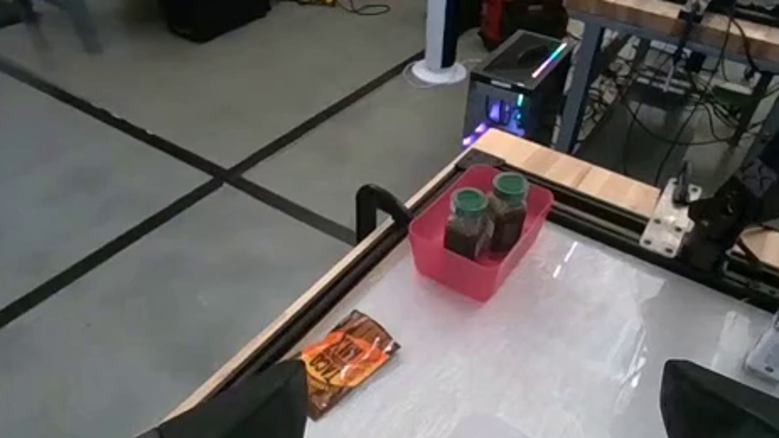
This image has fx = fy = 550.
is the green-lidded jar at column 467, row 229 over 90 mm wide

no

In the real world, how long is the green-lidded jar at column 467, row 229 in mm? No need to be exact.

~81 mm

